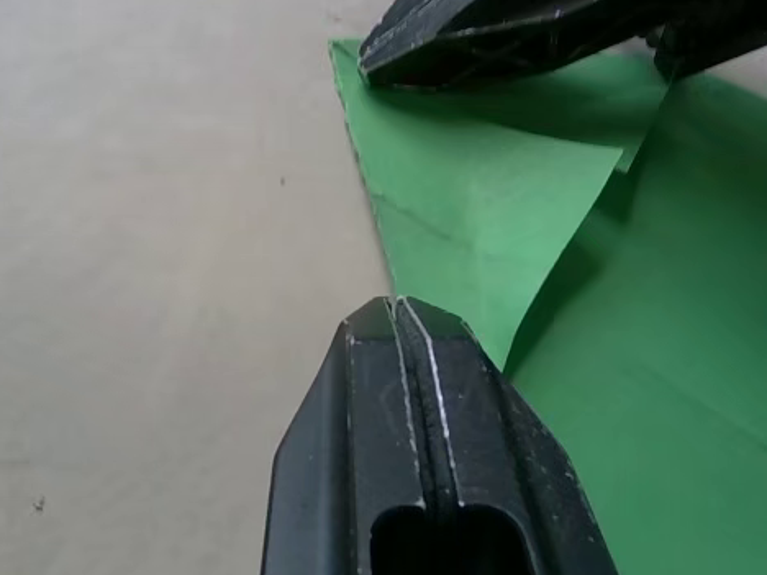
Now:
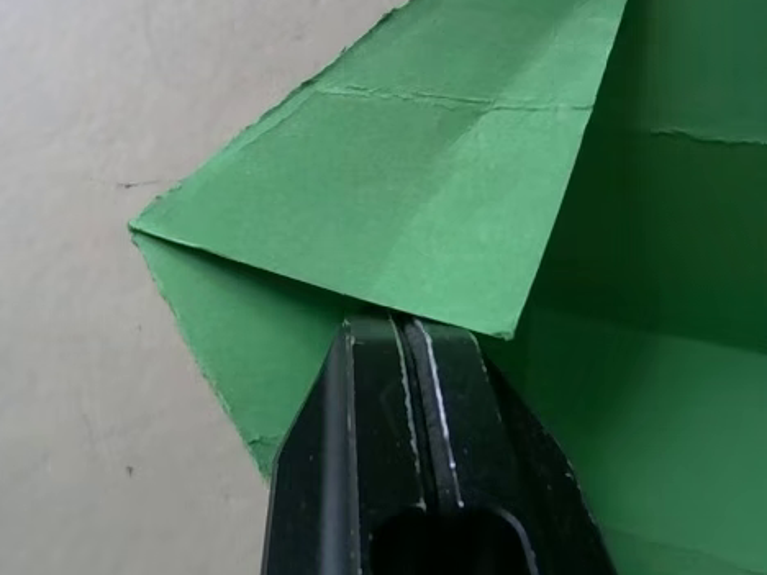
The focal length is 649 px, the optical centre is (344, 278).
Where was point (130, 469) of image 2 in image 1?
[291, 177]
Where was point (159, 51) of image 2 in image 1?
out of view
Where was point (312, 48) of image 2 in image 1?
out of view
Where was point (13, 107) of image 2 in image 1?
out of view
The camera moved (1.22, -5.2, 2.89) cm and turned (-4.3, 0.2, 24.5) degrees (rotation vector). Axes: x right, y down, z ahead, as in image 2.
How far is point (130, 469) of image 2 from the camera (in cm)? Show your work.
Match in image 1: (291, 177)
Lens distortion: small
Without the rotation = (291, 177) rotated by (4.3, -0.2, -24.5) degrees = (240, 160)
Parallax in y = 160 - 469 = -309 px
Pixels from centre = 160 - 278 = -118 px
Depth = (focal length · move down - pixels from centre · move ahead) / parallax = (649 · (-5.2) - (-118) · 2.89) / (-309) = (-3374.8 - (-341.02)) / (-309) = -3033.78 / (-309) = 9.8 cm
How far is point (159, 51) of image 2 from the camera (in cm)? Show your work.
Match in image 1: out of view, so can't triangulate
Depth by eye ≈ 14.1 cm
